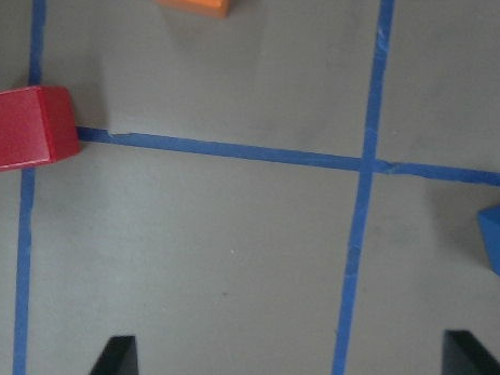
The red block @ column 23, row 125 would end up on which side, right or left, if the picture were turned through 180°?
Right.
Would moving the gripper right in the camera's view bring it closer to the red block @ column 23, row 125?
No.
